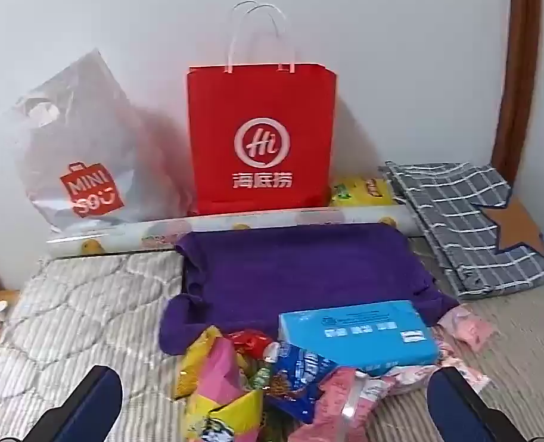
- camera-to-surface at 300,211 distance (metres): 0.597
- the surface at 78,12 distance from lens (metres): 0.521
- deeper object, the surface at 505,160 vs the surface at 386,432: surface at 505,160
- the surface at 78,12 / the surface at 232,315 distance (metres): 0.593
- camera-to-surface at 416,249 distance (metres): 0.602
